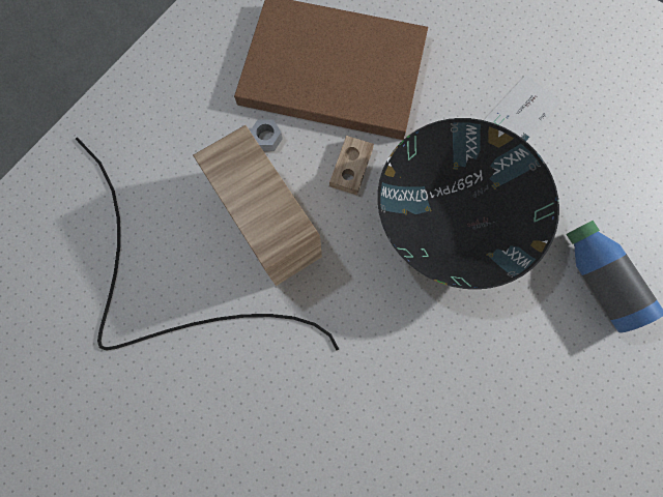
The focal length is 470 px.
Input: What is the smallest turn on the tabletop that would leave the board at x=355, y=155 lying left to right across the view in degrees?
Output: Roughly 72°
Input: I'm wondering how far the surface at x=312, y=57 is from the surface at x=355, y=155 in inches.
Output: Roughly 5.2 inches
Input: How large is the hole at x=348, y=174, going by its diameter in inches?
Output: Roughly 0.6 inches
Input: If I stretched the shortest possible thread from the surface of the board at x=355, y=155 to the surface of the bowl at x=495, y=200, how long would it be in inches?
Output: Roughly 1.8 inches
